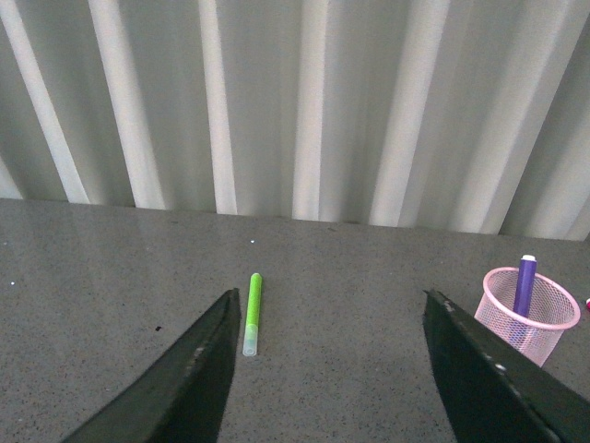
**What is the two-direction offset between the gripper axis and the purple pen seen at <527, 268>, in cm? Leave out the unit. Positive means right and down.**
(24.5, 16.8)

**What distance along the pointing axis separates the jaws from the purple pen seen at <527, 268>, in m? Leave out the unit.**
0.243

